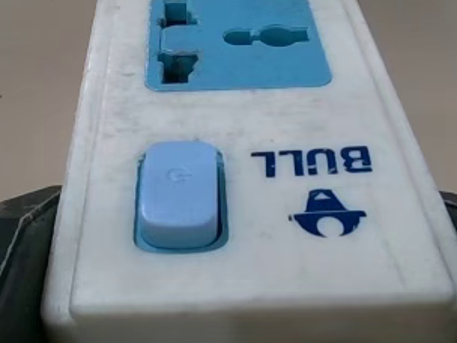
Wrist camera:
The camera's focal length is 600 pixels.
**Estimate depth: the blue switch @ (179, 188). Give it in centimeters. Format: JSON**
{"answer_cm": 7.7}

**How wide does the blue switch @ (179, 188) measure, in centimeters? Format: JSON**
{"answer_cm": 1.0}

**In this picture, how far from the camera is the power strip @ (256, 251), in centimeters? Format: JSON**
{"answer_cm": 7.4}

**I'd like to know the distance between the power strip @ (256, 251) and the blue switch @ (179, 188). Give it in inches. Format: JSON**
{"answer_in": 0.5}

